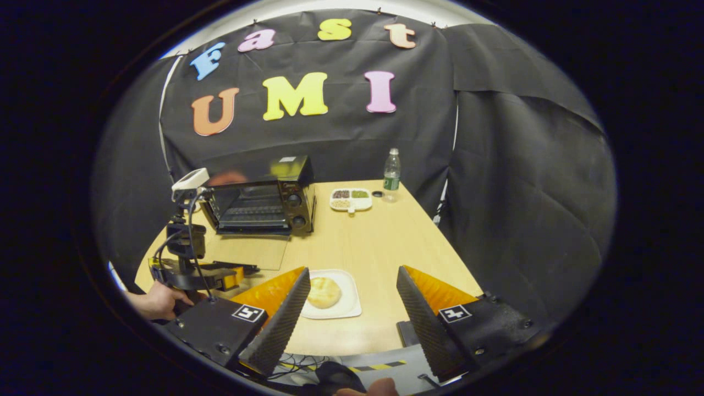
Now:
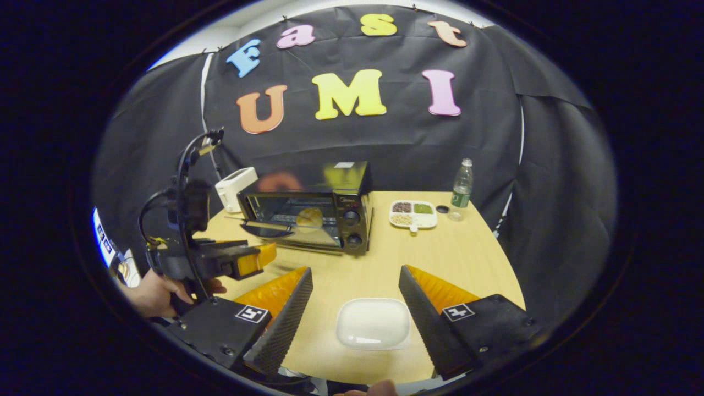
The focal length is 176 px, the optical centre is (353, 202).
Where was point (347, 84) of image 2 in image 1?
[294, 87]
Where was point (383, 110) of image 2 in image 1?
[324, 110]
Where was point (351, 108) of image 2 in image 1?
[296, 108]
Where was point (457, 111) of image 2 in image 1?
[393, 108]
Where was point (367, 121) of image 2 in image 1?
[309, 120]
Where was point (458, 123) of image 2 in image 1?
[394, 119]
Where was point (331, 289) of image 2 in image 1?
[285, 266]
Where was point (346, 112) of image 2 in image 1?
[291, 113]
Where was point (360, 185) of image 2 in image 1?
[300, 173]
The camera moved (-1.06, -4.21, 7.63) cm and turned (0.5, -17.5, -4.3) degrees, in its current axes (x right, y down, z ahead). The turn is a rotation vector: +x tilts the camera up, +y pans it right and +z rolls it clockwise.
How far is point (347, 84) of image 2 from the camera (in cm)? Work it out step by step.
Same point in image 1: (294, 87)
Lens distortion: too large to triangulate
Depth by eye ≈ 69.0 cm
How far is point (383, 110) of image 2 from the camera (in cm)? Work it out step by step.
Same point in image 1: (324, 110)
Lens distortion: too large to triangulate
Depth by eye ≈ 73.1 cm
